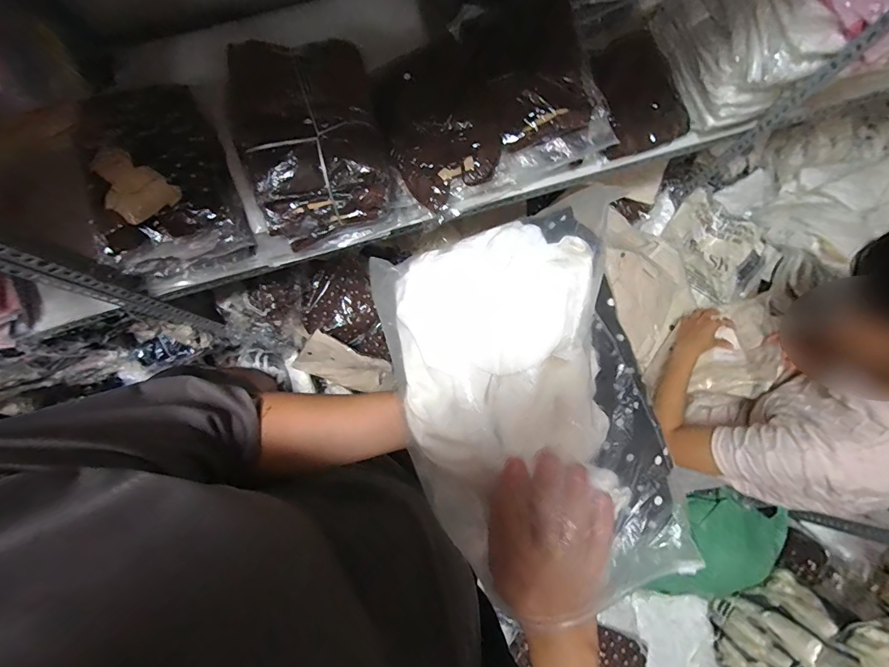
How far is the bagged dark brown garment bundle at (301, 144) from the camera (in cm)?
70.9
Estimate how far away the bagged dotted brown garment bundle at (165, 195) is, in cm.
72.9
